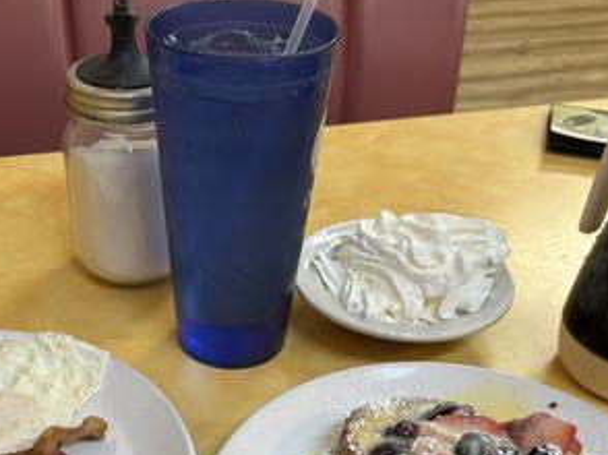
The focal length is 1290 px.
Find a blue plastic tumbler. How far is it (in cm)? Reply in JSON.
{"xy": [234, 166], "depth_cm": 60.1}
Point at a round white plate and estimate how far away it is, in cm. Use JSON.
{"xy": [396, 327], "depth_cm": 67.0}
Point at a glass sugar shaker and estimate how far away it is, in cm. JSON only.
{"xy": [114, 160], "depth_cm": 66.8}
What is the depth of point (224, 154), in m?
0.597
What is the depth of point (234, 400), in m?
0.658
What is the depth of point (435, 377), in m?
0.644
